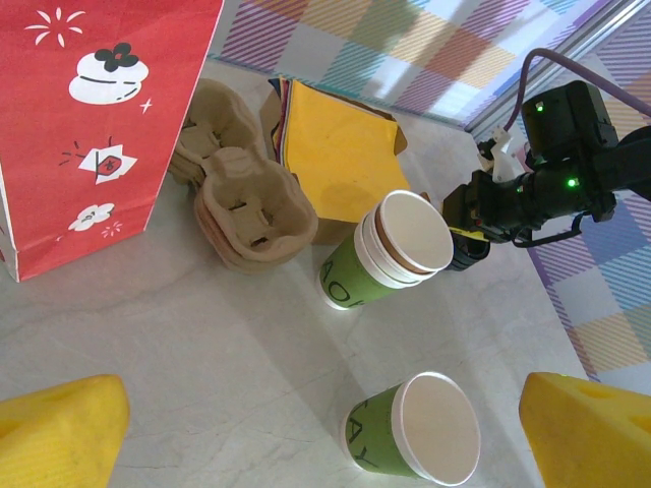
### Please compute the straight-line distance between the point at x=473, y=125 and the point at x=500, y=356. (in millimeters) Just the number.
548

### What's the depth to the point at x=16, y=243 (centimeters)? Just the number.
26.8

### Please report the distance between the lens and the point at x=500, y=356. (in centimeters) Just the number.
58.4

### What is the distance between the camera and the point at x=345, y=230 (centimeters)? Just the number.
47.9

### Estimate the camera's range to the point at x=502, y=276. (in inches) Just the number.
27.1

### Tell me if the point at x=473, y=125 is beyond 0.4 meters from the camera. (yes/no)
yes

